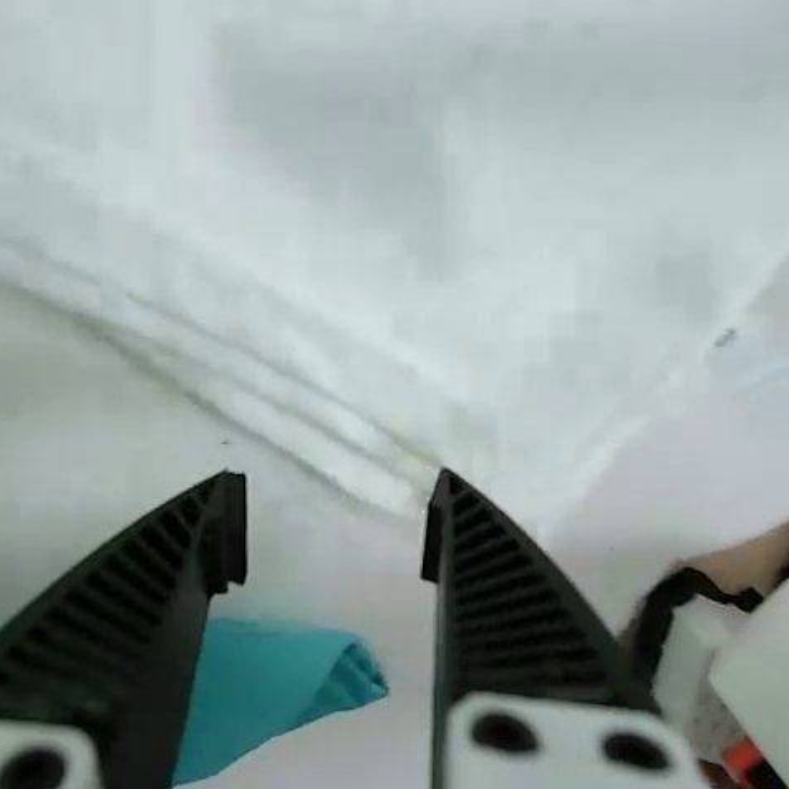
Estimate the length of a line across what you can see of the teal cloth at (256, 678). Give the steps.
Actual size ≈ 3.8 cm
Edges: (228, 618), (282, 735)
Size in the image = sqrt((282 - 228)^2 + (735 - 618)^2) = 129 px
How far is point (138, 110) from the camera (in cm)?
13.7
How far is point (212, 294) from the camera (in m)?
0.159
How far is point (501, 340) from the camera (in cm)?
17.7
